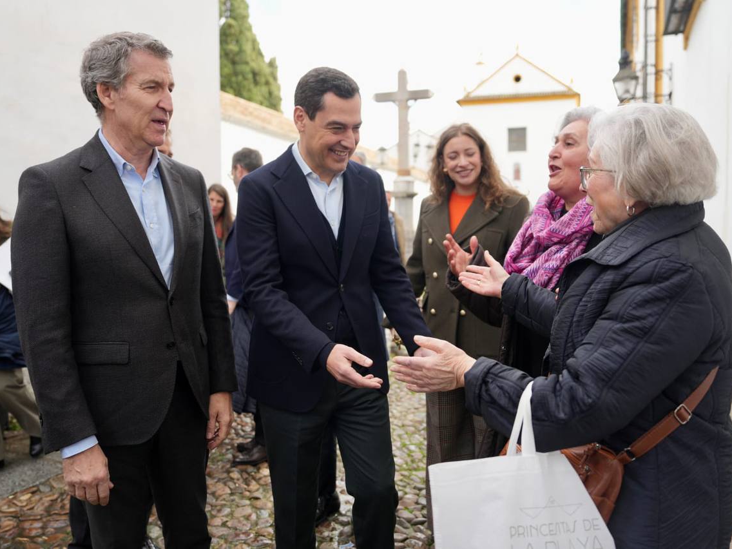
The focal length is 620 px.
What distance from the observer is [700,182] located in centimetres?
162

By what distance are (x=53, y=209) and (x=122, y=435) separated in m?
0.79

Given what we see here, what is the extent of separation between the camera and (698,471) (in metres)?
1.62

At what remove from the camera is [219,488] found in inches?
166

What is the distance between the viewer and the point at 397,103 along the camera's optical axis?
456 inches

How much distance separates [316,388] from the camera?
2.55 meters

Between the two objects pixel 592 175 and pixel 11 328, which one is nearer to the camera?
pixel 592 175

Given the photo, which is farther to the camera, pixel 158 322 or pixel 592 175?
pixel 158 322

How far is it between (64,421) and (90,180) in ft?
2.59

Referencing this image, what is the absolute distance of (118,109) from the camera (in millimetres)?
2164

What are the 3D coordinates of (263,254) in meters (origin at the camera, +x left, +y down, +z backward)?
(0.41, -0.08, -2.52)

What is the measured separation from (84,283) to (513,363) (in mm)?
1721

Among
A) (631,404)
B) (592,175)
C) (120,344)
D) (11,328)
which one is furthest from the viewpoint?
(11,328)

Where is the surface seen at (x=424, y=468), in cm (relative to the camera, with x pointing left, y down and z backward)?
(-43, 141, -453)

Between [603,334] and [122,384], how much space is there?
1568mm

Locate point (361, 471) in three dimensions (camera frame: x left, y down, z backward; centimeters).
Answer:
(2, 82, -259)

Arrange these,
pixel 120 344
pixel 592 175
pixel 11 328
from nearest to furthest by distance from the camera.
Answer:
pixel 592 175 → pixel 120 344 → pixel 11 328

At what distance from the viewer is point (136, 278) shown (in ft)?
7.02

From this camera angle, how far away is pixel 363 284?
2745mm

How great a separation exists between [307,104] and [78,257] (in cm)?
109

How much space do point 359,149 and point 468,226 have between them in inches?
636

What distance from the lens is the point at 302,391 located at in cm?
256

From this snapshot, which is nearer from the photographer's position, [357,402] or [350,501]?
[357,402]
